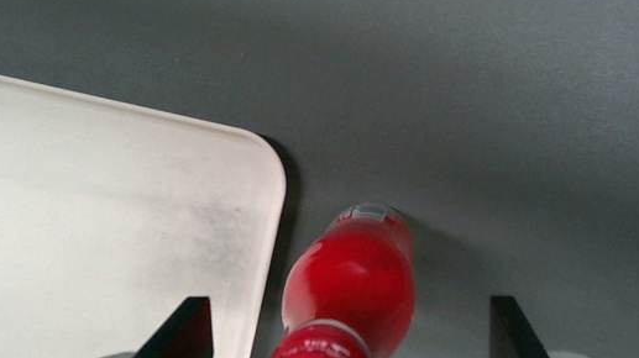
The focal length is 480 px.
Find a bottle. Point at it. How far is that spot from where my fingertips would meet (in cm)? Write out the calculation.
Where the fingertips would meet: pixel (345, 306), depth ≈ 15.5 cm
Bottle: pixel (349, 289), depth ≈ 15.7 cm
Ahead = object depth - fingertip depth = 15.7 - 15.5 = 0.2 cm
Right of the fingertips ≈ 0.1 cm
Down from the fingertips ≈ -0.5 cm
Total distance = sqrt(ahead^2 + right^2 + down^2) = sqrt(0.2^2 + 0.1^2 + (-0.5)^2) = 0.5 cm
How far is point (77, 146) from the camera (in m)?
0.290
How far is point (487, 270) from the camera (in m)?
0.282
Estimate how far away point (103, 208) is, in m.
0.289
